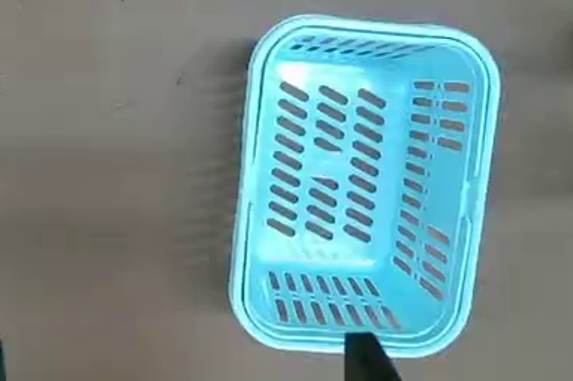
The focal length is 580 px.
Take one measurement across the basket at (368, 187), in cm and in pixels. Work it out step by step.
Real span ≈ 19.8 cm
Opposite edges: (240, 177), (486, 199)
Apparent span = √((486 - 240)² + (199 - 177)²) = 247 px
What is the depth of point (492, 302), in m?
0.63
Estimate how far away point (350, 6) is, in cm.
59.9
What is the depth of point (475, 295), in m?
0.63
